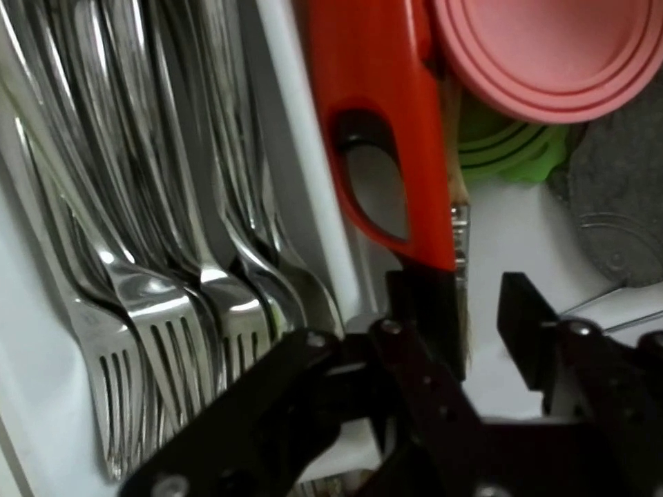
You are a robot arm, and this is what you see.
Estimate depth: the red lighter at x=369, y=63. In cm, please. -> Roughly 15.7 cm from the viewpoint.
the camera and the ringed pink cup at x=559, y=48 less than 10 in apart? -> Yep
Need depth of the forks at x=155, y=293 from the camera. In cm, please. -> Close to 19.3 cm.
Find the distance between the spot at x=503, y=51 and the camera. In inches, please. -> Somewhere near 6.5 in.
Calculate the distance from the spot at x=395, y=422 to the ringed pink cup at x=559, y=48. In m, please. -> Close to 0.140 m.
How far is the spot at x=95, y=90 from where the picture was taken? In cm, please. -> The depth is 17.7 cm.
